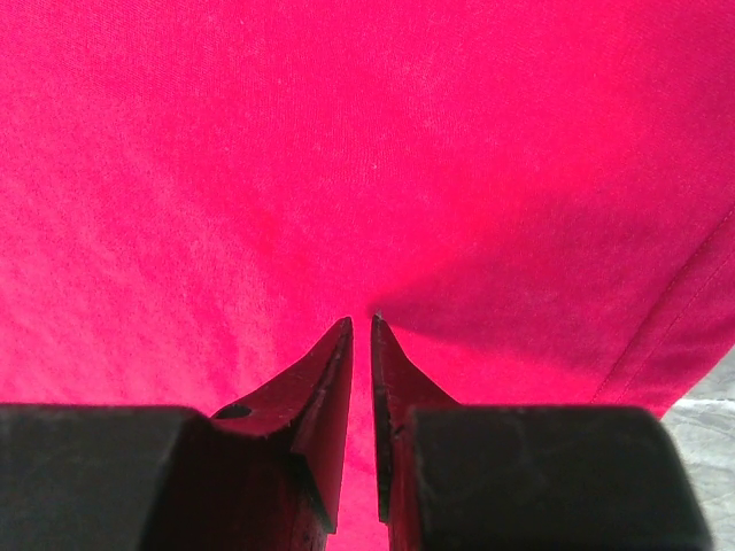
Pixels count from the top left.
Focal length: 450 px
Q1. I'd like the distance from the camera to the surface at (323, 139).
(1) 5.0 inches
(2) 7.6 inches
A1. (1) 5.0 inches

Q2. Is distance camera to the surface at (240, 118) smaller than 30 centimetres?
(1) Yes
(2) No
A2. (1) Yes

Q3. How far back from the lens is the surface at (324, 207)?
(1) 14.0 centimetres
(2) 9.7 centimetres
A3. (1) 14.0 centimetres

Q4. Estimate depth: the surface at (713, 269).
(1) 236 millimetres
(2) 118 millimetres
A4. (2) 118 millimetres

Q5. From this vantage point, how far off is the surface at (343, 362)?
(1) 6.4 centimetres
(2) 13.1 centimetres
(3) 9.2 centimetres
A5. (2) 13.1 centimetres

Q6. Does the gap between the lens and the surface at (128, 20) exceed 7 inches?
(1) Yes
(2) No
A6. (2) No

